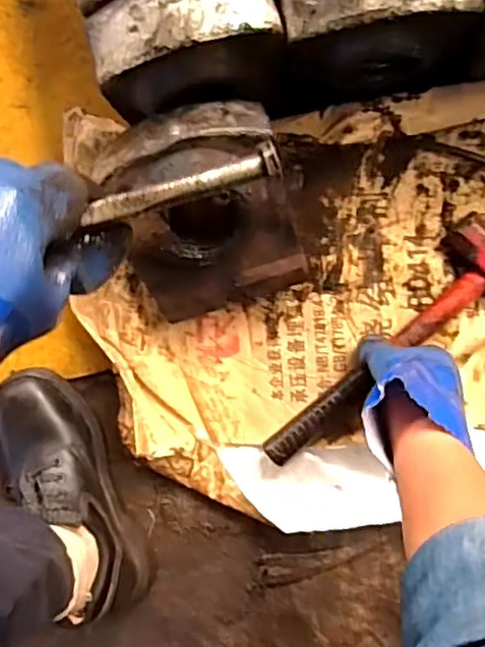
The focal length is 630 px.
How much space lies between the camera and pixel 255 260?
60.3 cm

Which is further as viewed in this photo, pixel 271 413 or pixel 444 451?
pixel 271 413

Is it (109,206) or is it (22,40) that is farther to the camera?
(22,40)

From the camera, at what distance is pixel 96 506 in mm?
645

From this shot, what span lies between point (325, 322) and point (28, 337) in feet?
1.420

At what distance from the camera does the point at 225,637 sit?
710mm

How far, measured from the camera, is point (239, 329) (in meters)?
0.686

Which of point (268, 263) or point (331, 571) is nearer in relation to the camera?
point (268, 263)

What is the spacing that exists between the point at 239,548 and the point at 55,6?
0.631 m

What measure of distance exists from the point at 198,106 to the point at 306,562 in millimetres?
489

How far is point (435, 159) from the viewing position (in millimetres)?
652

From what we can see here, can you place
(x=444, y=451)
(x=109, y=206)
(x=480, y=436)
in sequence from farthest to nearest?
1. (x=480, y=436)
2. (x=444, y=451)
3. (x=109, y=206)

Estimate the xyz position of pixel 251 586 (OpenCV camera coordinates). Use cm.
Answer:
(1.0, 28.8, 70.9)

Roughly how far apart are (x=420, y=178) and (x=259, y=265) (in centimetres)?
20.4

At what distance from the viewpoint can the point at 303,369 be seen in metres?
0.677

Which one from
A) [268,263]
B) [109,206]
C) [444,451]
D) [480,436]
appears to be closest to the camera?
[109,206]

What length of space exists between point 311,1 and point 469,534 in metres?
0.403

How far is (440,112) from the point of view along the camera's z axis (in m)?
0.608

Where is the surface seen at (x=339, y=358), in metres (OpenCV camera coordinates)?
(0.103, 0.037, 0.672)

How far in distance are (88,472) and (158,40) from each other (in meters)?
0.431

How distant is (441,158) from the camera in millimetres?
652

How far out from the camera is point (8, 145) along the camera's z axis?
28.04 inches

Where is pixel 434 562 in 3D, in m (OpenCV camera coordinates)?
(0.107, 0.131, 0.355)
